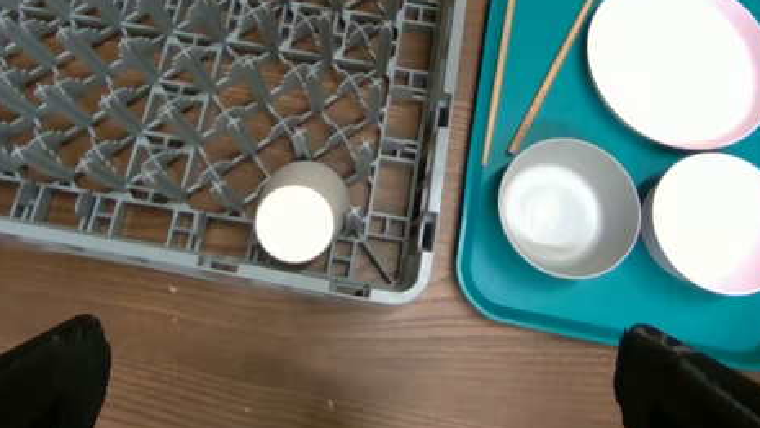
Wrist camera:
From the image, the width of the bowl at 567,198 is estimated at 5 in.
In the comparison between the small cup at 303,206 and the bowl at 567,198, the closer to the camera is the small cup.
